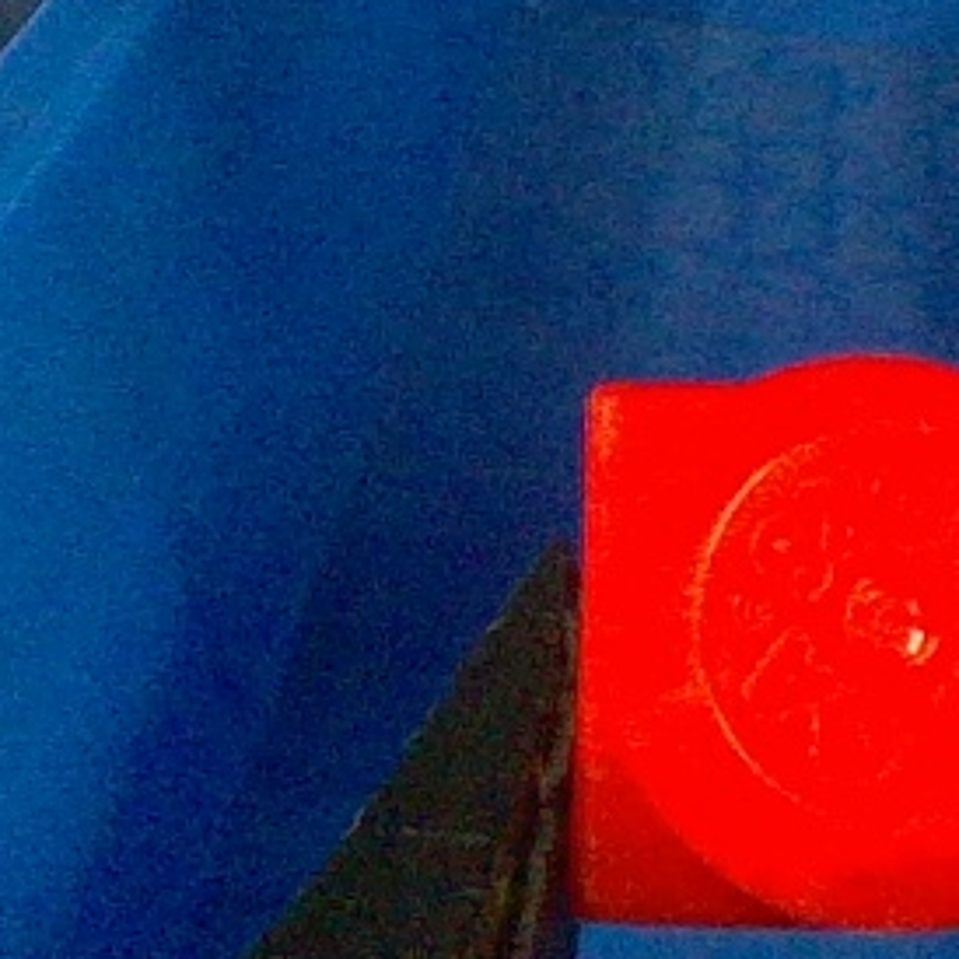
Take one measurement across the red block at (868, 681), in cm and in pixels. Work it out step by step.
True span ≈ 3.0 cm
Edges: (868, 358), (868, 929)
Span in the image = 929 - 358 = 571 px
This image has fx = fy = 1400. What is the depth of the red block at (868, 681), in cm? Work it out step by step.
Depth = focal length * true span / span in the image = 1400 * 3.0 / 571 = 7.4 cm
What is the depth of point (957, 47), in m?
0.54
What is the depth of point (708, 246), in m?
0.45
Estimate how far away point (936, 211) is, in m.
0.47
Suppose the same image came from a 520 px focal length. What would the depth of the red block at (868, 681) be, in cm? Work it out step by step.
Depth = focal length * true span / span in the image = 520 * 3.0 / 571 = 2.7 cm
